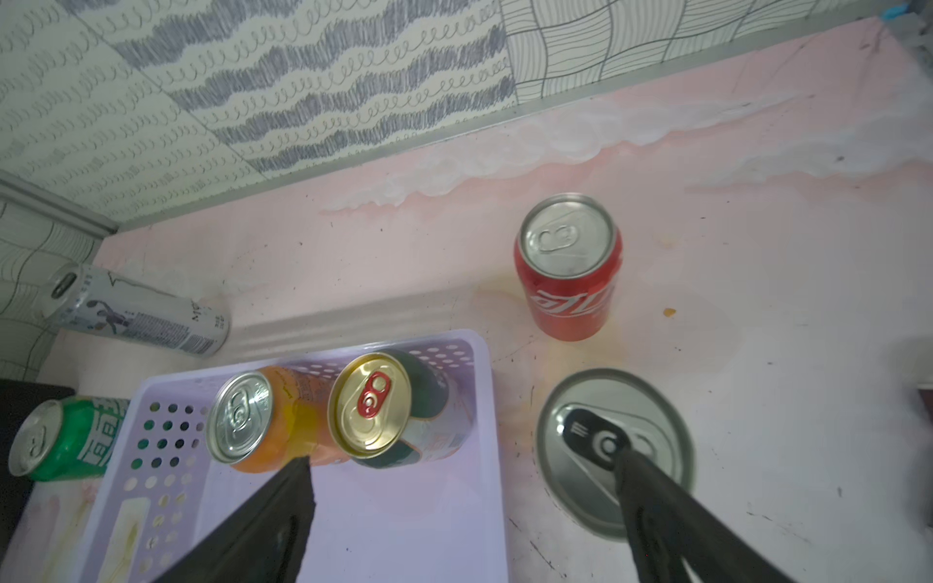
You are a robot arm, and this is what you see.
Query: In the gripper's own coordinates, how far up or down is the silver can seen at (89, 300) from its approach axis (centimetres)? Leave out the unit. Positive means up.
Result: -5.4
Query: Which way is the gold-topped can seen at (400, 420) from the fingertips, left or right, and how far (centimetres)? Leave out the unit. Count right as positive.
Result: -3.5
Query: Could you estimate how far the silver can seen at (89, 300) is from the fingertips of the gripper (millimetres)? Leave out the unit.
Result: 390
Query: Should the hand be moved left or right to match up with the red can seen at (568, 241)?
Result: right
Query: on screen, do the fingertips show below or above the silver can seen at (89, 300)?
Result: below
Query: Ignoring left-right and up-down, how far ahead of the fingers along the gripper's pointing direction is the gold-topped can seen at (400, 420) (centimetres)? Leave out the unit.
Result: 6.8
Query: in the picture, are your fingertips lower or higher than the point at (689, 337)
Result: lower
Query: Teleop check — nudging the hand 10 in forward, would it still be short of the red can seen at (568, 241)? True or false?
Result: false
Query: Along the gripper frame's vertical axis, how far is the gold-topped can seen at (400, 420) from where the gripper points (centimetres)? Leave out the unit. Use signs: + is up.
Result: -5.5
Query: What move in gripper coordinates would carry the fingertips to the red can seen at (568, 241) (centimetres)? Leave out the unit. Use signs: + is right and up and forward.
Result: 6.0, 2.4, 11.9
